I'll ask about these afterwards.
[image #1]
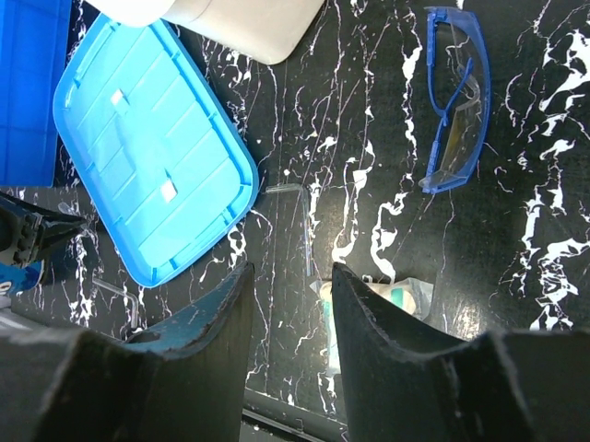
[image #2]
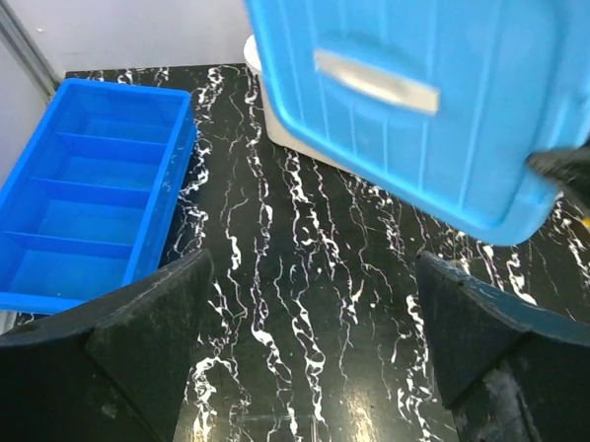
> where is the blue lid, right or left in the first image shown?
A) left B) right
A
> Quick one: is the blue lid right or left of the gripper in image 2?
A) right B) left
A
